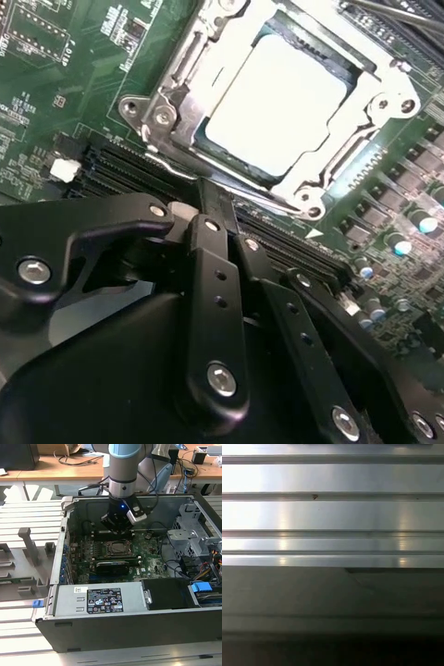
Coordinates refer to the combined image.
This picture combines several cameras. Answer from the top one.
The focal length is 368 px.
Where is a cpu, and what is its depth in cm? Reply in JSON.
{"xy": [278, 102], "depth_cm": 13.7}
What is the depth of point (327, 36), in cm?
13.0
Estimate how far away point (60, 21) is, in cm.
13.0
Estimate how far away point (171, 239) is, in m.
0.12
